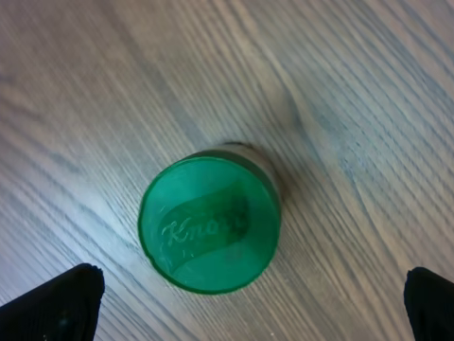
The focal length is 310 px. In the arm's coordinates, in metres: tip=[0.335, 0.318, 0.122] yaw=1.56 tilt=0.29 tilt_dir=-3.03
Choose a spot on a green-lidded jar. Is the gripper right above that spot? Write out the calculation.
Green-lidded jar: pixel (210, 206)
Spot straight below the gripper: (262, 234)
Offset right in the picture: about -0.024 m
Offset up in the picture: about 0.012 m
Picture right, in the arm's axes = (cos(yaw), sin(yaw)) = (cos(1.56), sin(1.56)) = (0.011, 1.000)
Picture up, in the arm's axes = (-sin(yaw), cos(yaw)) = (-1.000, 0.011)
Move = offset right * picture right + offset up * picture up = -0.024 * (0.011, 1.000) + 0.012 * (-1.000, 0.011) = (-0.012, -0.024) m
New position = tip + move = (0.335, 0.318) + (-0.012, -0.024) = (0.323, 0.294) m
Distance to move = sqrt((-0.012)^2 + (-0.024)^2) = 0.027 m
Lined up (within 0.02 m)? 0.027 >= 0.02, so no
